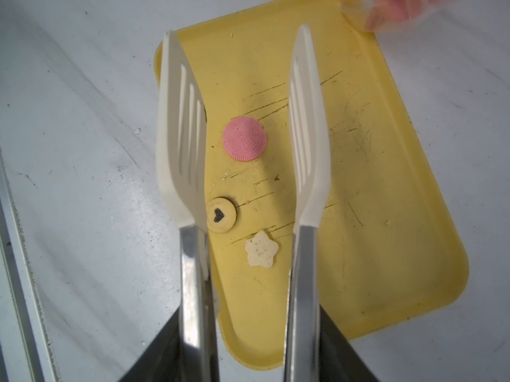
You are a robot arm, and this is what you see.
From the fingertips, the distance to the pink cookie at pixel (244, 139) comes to 150 mm.
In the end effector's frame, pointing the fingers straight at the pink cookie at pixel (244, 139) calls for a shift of 7 mm to the left and 36 mm up.
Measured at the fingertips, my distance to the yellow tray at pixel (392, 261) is 165 mm.
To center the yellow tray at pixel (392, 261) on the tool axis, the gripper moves 130 mm to the right and 54 mm down.
